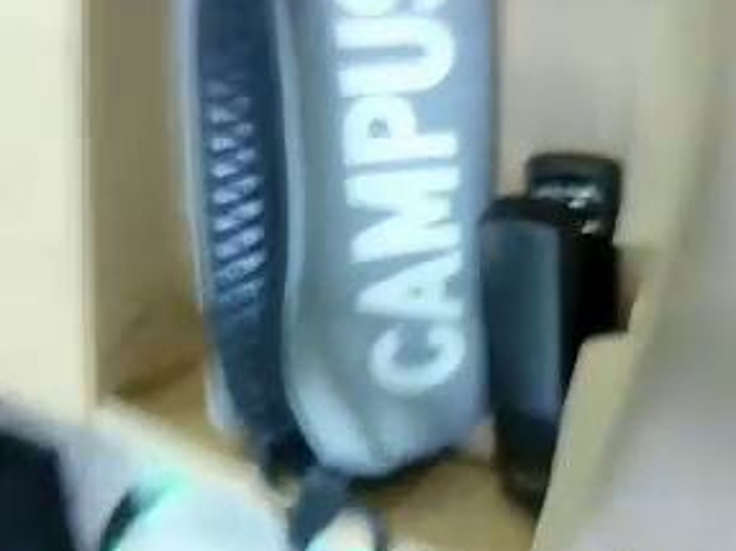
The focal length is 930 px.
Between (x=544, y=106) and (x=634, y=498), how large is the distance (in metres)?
0.15

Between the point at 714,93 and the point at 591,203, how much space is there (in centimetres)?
5.4

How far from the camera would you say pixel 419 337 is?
320 mm

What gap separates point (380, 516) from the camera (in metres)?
0.31

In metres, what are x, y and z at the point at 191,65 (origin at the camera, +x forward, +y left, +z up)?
(0.269, 0.051, 0.063)

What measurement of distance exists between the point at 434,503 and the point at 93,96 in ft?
0.61

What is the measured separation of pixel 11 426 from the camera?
82.52 inches

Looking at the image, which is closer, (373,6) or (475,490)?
(373,6)

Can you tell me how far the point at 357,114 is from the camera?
297mm

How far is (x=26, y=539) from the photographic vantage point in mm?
1957

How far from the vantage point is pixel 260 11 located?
25.7cm

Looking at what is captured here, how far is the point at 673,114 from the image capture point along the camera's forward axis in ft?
0.73

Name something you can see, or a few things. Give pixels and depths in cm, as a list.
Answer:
- pencil case (352, 162): 30.0 cm

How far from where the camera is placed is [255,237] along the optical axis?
27.8 cm

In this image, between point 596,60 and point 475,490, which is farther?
point 475,490

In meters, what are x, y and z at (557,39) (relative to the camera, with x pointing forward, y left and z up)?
(0.299, -0.063, 0.079)

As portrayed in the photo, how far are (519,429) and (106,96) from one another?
18.1cm
